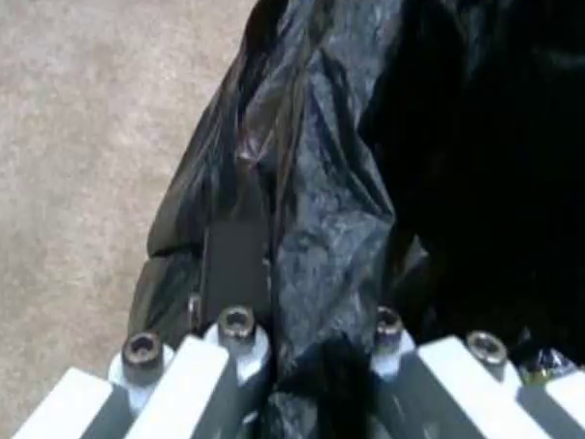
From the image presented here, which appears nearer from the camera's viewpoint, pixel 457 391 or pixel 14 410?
pixel 457 391

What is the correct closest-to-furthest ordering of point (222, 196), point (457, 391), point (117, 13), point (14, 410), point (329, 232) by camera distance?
point (457, 391), point (329, 232), point (222, 196), point (14, 410), point (117, 13)

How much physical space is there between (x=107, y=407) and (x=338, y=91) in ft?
0.231

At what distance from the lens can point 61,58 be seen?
0.548m

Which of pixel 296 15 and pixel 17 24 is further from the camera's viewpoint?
pixel 17 24

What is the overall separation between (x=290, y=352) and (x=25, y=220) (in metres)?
0.413

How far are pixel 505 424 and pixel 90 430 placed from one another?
0.064 m

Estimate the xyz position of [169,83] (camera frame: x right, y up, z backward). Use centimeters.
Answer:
(-16.1, 13.4, -60.8)

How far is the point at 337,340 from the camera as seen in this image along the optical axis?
0.310 feet

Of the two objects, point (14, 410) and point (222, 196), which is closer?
point (222, 196)

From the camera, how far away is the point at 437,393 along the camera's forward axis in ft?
0.275

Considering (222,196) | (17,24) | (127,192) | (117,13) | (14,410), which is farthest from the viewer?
(117,13)

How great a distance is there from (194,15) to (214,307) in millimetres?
671

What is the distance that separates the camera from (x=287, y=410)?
0.094 m

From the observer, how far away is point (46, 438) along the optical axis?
0.070m

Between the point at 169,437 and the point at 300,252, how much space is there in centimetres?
4.1

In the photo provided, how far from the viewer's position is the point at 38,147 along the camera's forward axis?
46.9 cm

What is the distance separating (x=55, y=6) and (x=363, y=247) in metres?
0.629

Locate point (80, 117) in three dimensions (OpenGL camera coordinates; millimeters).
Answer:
(-240, 87, -515)

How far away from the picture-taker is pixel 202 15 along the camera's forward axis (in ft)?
2.361

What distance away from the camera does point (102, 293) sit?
420 mm

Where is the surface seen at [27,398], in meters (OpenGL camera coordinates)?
(-0.206, -0.105, -0.348)

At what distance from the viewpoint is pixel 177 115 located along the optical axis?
58.2 centimetres
